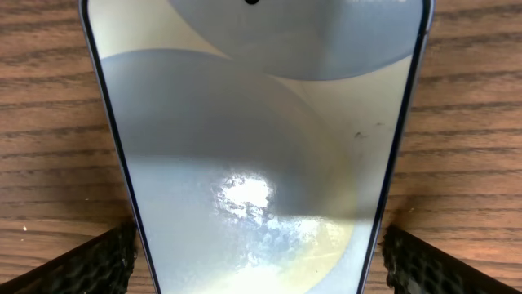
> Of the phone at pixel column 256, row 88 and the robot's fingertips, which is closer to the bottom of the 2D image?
the robot's fingertips
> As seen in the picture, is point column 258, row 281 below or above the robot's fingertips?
below
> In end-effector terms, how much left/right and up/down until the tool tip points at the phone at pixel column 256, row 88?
left 0 millimetres and up 55 millimetres
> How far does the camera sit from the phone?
approximately 70 millimetres
